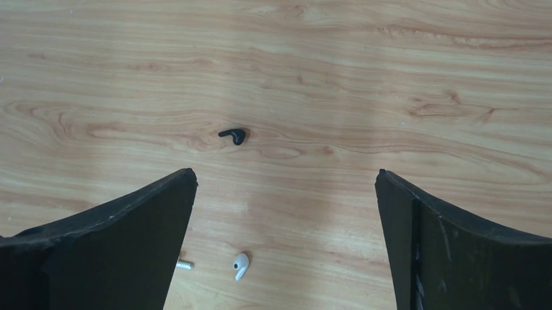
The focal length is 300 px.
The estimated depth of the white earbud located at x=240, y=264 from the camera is 332 millimetres.
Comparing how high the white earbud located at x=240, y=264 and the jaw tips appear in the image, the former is lower.
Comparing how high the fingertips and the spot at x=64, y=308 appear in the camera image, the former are higher.
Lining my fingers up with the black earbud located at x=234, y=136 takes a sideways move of 59 millimetres to the left.
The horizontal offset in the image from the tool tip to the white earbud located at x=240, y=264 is 53 millimetres to the left.
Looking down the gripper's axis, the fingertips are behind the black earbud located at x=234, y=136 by 132 millimetres.
